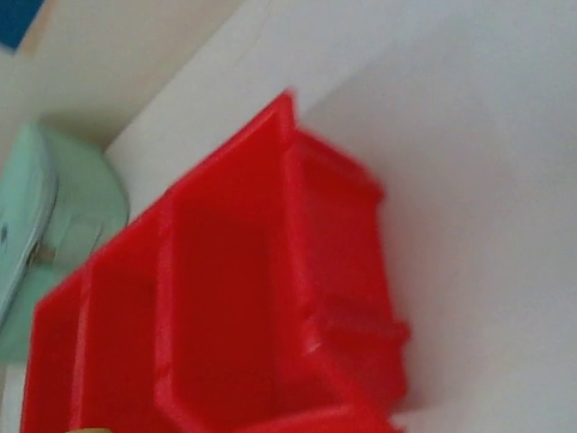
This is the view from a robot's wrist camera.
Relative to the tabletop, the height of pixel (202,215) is 6 cm.
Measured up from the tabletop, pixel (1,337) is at 7 cm.
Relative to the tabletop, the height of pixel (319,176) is 6 cm.
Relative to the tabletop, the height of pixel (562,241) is 0 cm.
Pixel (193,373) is 6 cm above the tabletop.
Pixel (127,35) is 5 cm above the tabletop.
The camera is 22 cm above the tabletop.
